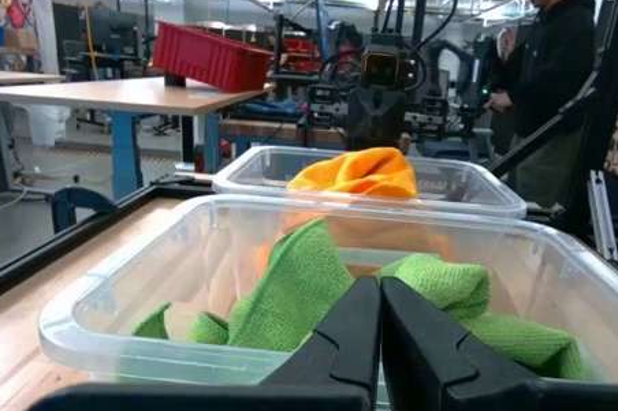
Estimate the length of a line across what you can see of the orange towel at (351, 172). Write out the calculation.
True size ≈ 10.2 cm
Edge pixels: (300, 172), (413, 172)
Size in pixels = 413 - 300 = 113 px
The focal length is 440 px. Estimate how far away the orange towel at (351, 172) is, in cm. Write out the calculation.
Depth = focal length × true size / size in pixels = 440 × 10.2 / 113 = 39.7 cm
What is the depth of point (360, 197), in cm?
32.5
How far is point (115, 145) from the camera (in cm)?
169.5
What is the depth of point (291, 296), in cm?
23.0
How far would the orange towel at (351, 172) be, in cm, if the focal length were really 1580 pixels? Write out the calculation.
Depth = focal length × true size / size in pixels = 1580 × 10.2 / 113 = 142.6 cm
